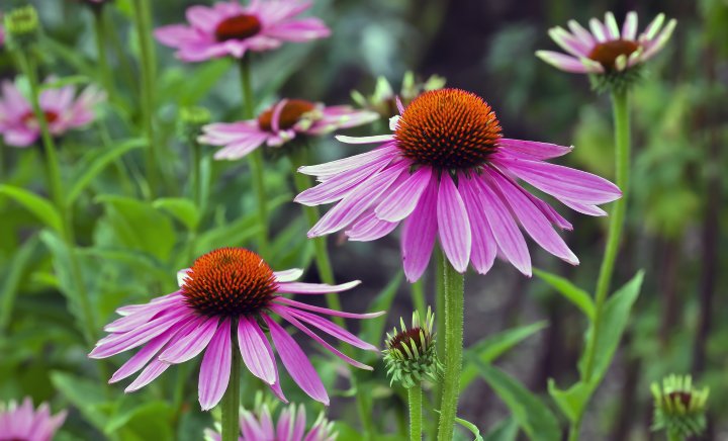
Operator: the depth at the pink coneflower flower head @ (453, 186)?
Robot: 46.6 cm
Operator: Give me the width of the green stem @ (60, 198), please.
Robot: 0.5 cm
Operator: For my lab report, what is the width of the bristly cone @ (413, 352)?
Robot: 1.6 cm
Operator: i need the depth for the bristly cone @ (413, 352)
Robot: 47.0 cm
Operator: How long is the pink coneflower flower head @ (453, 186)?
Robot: 10.0 cm
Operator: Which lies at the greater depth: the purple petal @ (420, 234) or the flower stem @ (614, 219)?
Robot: the flower stem
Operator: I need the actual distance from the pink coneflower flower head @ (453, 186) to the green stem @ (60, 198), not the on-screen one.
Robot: 28.6 cm
